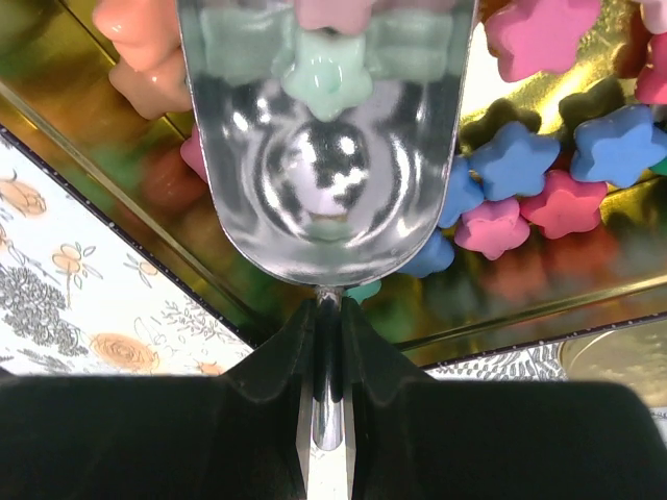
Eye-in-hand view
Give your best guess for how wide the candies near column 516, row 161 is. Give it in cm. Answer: My estimate is 2.1 cm.
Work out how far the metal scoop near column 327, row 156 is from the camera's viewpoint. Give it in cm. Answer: Approximately 10.6 cm.
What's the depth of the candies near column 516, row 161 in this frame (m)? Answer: About 0.113 m from the camera.
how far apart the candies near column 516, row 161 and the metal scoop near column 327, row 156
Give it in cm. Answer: Estimated: 5.3 cm.
